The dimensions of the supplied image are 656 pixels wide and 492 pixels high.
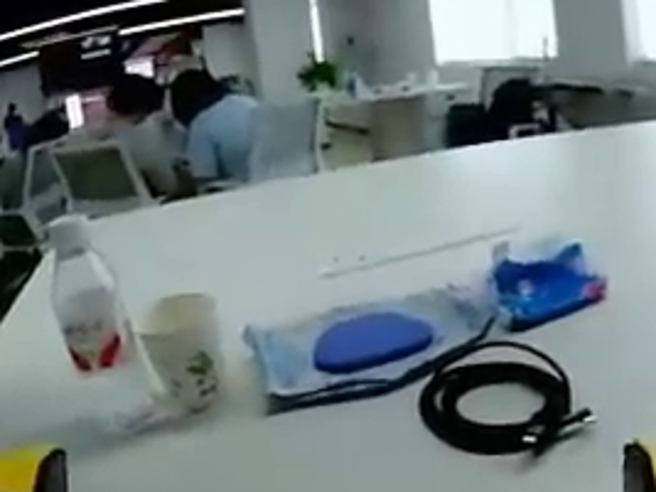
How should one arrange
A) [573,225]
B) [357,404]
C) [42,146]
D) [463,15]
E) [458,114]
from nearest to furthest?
1. [357,404]
2. [573,225]
3. [42,146]
4. [458,114]
5. [463,15]

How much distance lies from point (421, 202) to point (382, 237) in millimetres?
178

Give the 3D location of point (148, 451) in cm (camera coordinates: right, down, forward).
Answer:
(-13.8, 15.9, 36.4)

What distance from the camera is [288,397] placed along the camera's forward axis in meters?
0.40

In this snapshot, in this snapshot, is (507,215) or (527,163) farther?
(527,163)

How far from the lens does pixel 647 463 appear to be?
8.5cm

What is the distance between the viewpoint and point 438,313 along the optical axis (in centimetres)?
49.0

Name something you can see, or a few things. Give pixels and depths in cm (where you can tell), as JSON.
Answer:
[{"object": "coiled black cable", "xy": [497, 397]}, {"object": "water bottle", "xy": [79, 313]}, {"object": "paper cup", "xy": [183, 348], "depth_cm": 38.5}, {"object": "blue packet", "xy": [549, 281], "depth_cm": 51.1}]

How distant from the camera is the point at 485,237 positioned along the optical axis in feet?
2.30

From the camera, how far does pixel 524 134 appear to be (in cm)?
271.5

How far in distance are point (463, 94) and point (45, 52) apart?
2.88m

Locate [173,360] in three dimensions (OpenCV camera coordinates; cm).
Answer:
(-11.9, 8.9, 38.4)

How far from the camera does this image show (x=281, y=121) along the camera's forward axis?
224.8cm

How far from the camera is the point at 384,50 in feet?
18.20

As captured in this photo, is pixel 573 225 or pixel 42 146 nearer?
pixel 573 225

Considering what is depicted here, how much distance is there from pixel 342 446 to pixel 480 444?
96 millimetres

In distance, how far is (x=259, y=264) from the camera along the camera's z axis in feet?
2.36

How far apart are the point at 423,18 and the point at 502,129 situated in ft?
8.27
